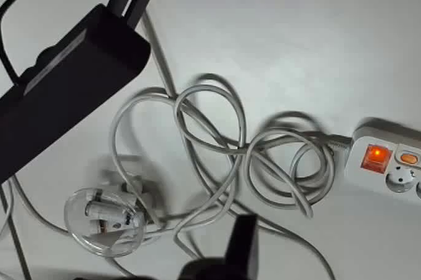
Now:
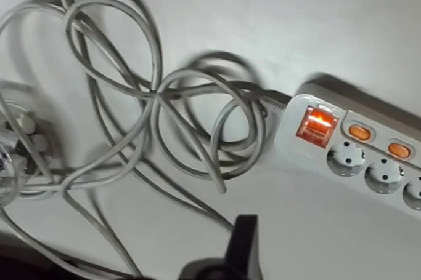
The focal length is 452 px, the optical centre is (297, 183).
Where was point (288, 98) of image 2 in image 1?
[349, 140]
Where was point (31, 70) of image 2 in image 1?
[138, 144]
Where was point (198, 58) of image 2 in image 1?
[274, 118]
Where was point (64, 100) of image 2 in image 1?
[166, 163]
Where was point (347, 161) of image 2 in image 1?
[400, 180]
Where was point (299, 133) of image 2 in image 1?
[363, 165]
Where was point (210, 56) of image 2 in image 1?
[283, 116]
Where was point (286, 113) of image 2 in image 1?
[352, 152]
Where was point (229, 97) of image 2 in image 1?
[302, 144]
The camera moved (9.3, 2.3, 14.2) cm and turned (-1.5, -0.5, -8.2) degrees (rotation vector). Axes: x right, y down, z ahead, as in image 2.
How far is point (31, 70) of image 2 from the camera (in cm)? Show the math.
Same point in image 1: (138, 144)
Lens distortion: small
With the camera's turn undone = (138, 144) rotated by (1.5, 0.5, 8.2) degrees = (150, 110)
Parallax in x = 150 − 31 = 119 px
Pixels from centre = 150 − 297 = -147 px
Depth = (focal length × move right − pixels from centre × move ahead) / parallax = (452 × 9.3 − (-147) × 14.2) / 119 = (4203.6 − (-2087.4)) / 119 = 6291 / 119 = 52.9 cm
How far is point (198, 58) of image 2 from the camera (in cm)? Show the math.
Same point in image 1: (274, 118)
Lens distortion: small
With the camera's turn undone = (274, 118) rotated by (1.5, 0.5, 8.2) degrees = (288, 104)
Parallax in x = 288 − 198 = 90 px
Pixels from centre = 288 − 297 = -9 px
Depth = (focal length × move right − pixels from centre × move ahead) / parallax = (452 × 9.3 − (-9) × 14.2) / 90 = (4203.6 − (-127.8)) / 90 = 4331.4 / 90 = 48.1 cm
